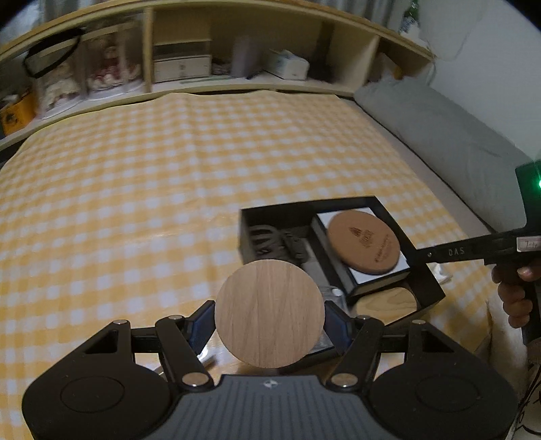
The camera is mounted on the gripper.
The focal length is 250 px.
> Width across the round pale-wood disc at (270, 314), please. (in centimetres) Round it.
6 centimetres
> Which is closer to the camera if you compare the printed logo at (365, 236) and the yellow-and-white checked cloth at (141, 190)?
the printed logo
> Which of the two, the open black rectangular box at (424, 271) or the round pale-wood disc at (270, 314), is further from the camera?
the open black rectangular box
